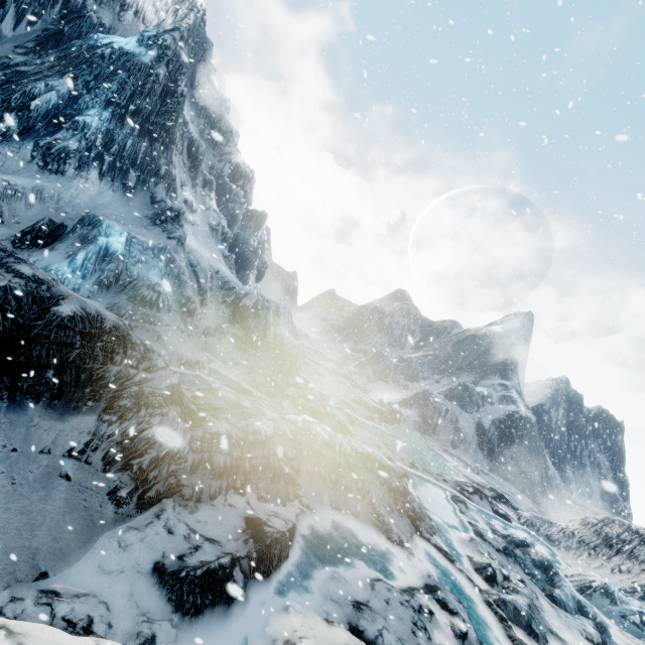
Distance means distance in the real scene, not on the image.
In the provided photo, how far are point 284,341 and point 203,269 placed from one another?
27.3 feet

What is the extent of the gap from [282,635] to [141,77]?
102ft

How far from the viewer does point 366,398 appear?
43.6m

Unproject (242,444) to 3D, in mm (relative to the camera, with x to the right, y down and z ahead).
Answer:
(-2457, 3755, 9891)

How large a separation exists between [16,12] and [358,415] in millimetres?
40136

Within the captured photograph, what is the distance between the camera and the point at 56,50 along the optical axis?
22.3 metres

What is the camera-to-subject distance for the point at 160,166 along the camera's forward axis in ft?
80.4

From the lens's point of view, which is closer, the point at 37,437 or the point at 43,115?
the point at 37,437

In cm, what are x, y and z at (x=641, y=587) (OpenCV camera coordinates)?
(1958, 1624, 1980)

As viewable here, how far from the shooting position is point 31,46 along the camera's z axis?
74.3 feet

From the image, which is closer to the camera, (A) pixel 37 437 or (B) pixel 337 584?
(A) pixel 37 437

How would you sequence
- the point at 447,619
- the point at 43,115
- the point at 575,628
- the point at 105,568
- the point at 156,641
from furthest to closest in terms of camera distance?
1. the point at 43,115
2. the point at 575,628
3. the point at 447,619
4. the point at 105,568
5. the point at 156,641

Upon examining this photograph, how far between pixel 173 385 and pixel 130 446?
2308 mm

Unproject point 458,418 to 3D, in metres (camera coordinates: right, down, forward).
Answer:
(20.98, 14.89, 49.91)

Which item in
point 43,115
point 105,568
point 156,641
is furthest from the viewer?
point 43,115

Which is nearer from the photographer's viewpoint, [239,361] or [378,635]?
[378,635]

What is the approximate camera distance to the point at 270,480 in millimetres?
10094

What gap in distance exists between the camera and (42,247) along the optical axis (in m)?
14.7

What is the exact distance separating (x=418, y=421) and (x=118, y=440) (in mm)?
44206

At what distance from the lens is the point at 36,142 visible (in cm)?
1862

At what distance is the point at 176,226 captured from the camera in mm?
21938

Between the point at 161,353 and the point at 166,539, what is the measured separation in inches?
394

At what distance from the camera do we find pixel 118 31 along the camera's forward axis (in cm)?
2798
